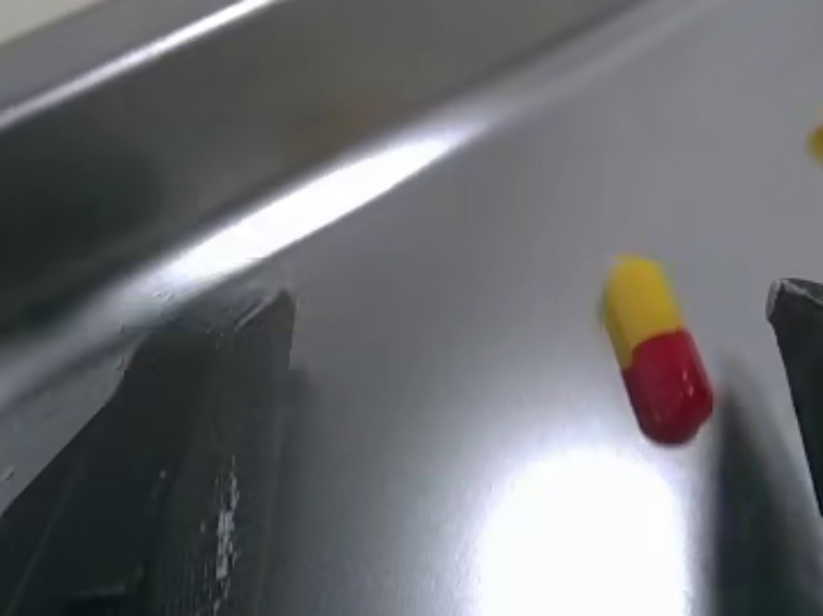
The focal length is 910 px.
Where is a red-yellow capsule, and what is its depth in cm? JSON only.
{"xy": [667, 382], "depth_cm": 10.3}
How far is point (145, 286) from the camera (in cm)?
11.0
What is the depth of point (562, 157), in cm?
12.8
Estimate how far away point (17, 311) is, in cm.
10.4
